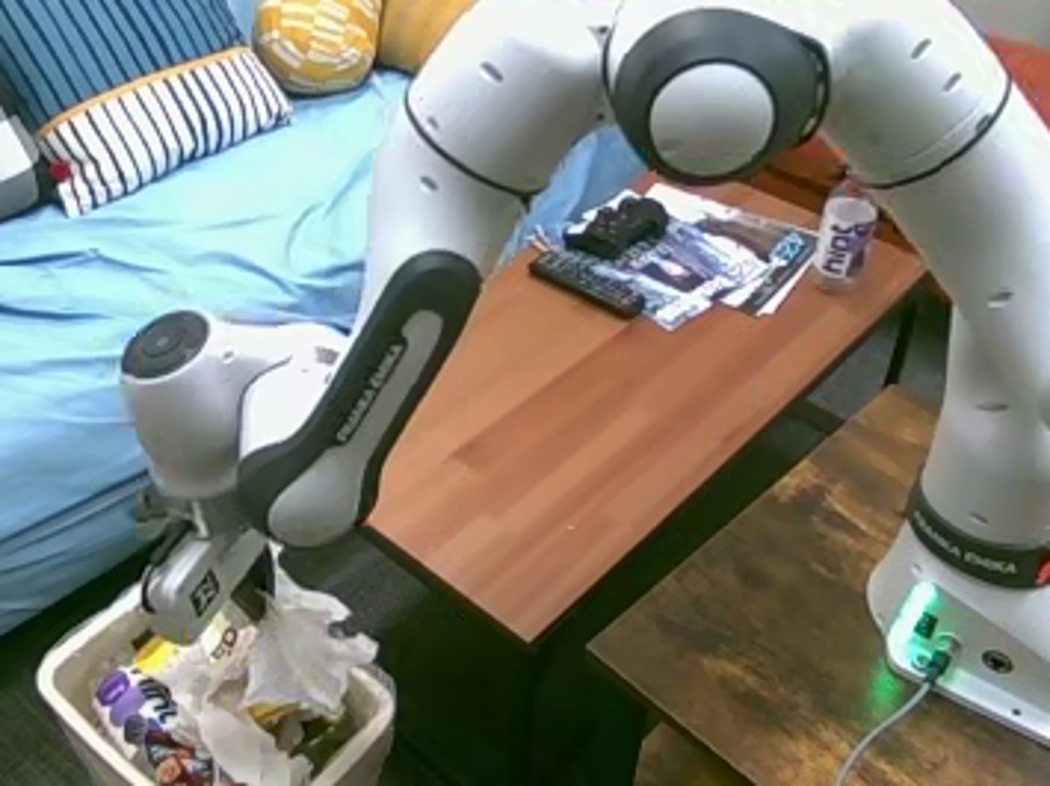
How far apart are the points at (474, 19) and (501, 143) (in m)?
0.080
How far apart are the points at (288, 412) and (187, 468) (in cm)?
10.9
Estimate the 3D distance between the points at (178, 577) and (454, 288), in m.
0.346
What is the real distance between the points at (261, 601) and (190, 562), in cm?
14.7
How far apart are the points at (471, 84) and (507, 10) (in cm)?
5.0
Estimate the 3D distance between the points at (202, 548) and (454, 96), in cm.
42.8
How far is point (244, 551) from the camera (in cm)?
98.7
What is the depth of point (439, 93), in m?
0.752
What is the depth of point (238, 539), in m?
0.976
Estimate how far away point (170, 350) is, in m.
0.845
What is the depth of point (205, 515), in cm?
91.6
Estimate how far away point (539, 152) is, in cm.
76.1
